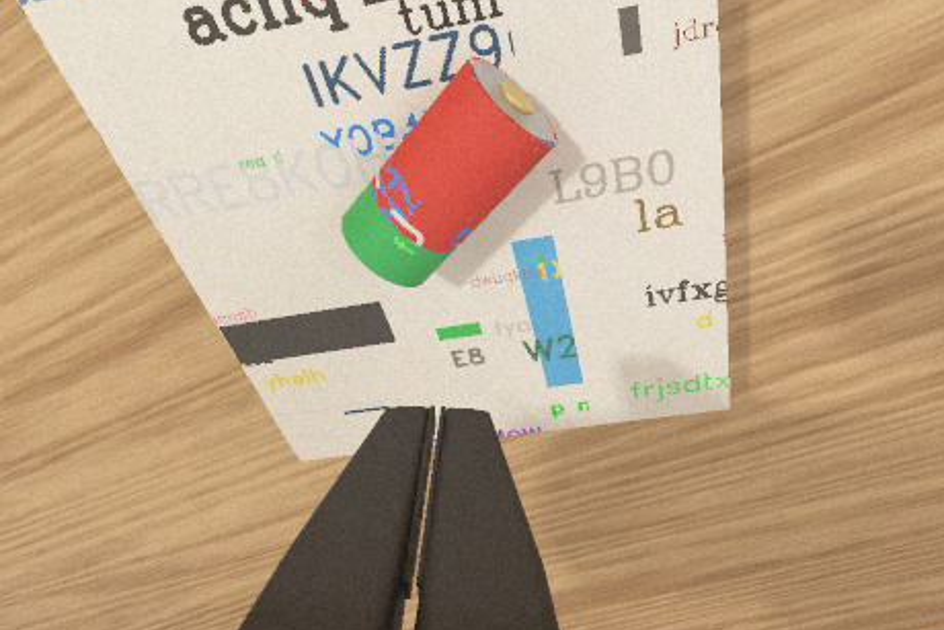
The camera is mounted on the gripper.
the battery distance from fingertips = 64 mm
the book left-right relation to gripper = left
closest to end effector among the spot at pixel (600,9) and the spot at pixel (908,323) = the spot at pixel (600,9)
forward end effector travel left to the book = 91 mm
